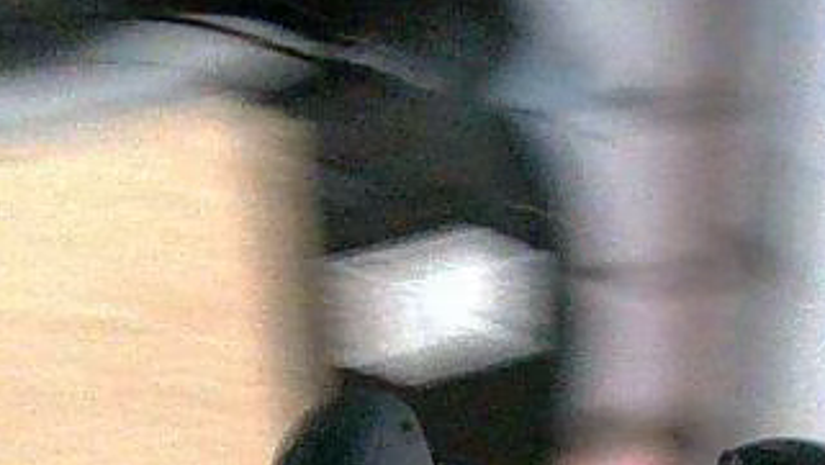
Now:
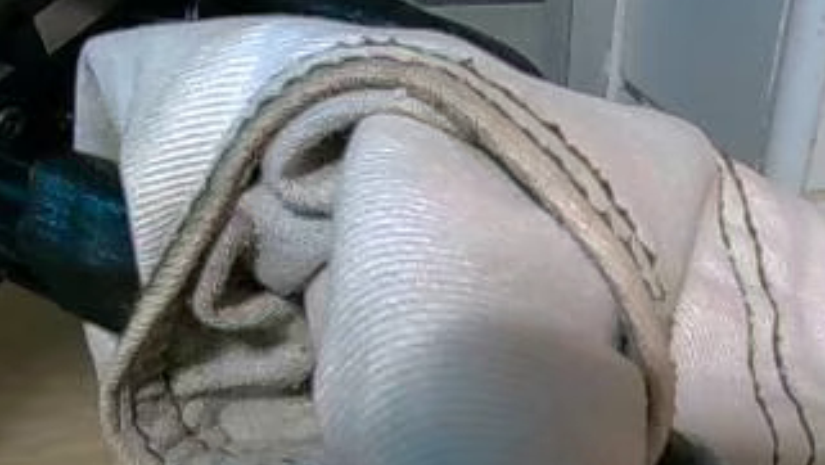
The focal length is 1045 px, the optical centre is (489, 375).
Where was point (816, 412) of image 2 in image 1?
out of view
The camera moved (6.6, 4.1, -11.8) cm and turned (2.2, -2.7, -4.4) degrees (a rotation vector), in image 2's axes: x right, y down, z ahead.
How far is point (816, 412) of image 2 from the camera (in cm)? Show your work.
Same point in image 1: out of view, so can't triangulate
Depth ~ 11.4 cm
